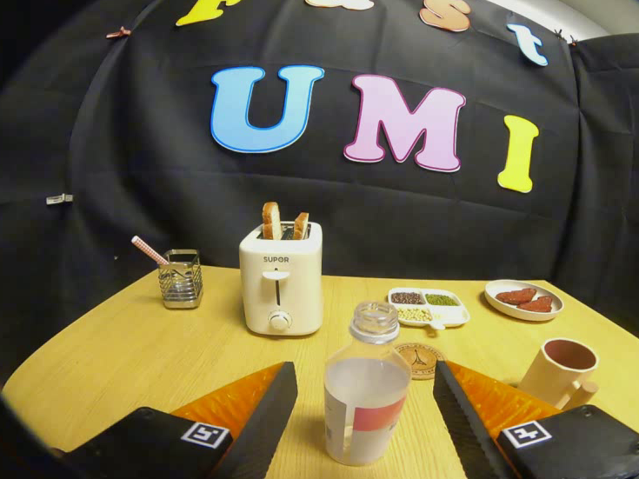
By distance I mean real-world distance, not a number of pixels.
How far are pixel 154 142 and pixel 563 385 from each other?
991 mm

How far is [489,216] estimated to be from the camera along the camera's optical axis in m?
0.781

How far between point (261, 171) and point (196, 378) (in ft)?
1.894

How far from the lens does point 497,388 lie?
0.291 feet

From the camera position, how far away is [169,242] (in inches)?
28.45

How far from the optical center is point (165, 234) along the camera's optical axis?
716mm

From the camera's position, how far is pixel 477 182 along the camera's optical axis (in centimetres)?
75.7

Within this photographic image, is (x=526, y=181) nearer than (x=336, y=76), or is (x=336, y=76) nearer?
(x=336, y=76)

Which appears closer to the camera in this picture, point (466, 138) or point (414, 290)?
point (414, 290)

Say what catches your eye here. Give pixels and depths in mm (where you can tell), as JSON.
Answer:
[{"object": "wooden table", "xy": [156, 354], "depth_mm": 317}, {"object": "clear plastic bottle", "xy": [364, 389]}, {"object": "beige cup", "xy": [563, 373], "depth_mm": 167}, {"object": "metal holder", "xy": [181, 278], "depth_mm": 456}, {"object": "white toaster", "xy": [282, 289], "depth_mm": 380}, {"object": "round brown coaster", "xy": [420, 358], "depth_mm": 336}]

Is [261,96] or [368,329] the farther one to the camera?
[261,96]

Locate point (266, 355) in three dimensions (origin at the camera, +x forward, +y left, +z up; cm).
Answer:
(34.6, 7.6, -17.4)

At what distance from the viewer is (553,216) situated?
811 mm

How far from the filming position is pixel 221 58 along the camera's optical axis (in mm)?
641

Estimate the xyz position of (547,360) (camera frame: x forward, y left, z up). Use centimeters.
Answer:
(18.8, -21.8, -13.8)

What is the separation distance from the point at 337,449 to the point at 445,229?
29.27 inches

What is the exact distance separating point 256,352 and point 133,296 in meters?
0.330

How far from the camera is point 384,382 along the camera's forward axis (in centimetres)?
14.5
